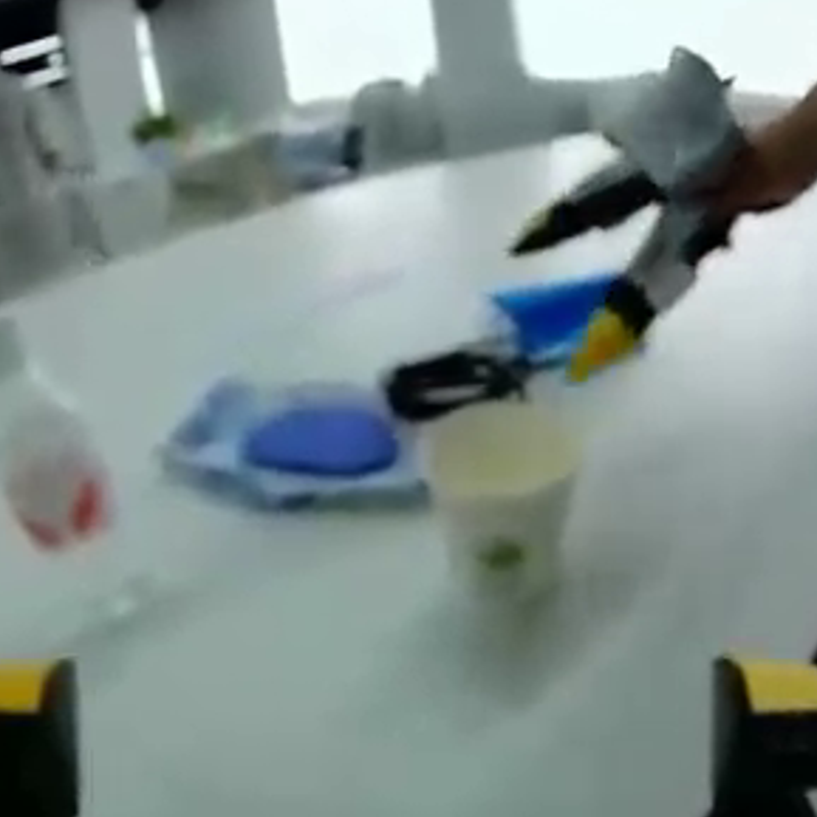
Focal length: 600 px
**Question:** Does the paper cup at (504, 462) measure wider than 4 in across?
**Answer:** No

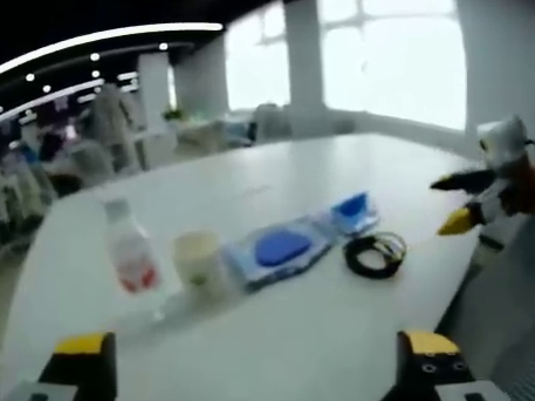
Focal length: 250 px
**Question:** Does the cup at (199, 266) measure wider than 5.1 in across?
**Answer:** No

